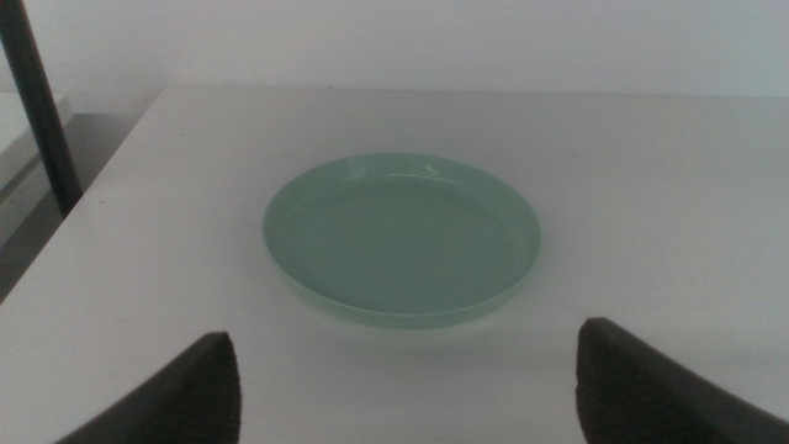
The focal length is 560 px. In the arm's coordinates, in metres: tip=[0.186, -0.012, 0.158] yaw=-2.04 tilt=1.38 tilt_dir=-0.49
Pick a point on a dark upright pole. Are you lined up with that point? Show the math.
Dark upright pole: at (36, 105)
Going straight down, the gripper lands: below the picture
Gap right in the picture ≈ -0.230 m
Gap up in the picture ≈ 0.269 m
Picture right, in the arm's axes = (cos(yaw), sin(yaw)) = (cos(-2.04), sin(-2.04)) = (-0.452, -0.892)
Picture up, in the arm's axes = (-sin(yaw), cos(yaw)) = (0.892, -0.452)
Move = gap right * picture right + gap up * picture up = -0.230 * (-0.452, -0.892) + 0.269 * (0.892, -0.452) = (0.344, 0.084) m
New position = tip + move = (0.186, -0.012) + (0.344, 0.084) = (0.530, 0.072) m
Distance to move = sqrt(0.344^2 + 0.084^2) = 0.354 m
Lined up (within 0.02 m)? 0.354 >= 0.02, so no
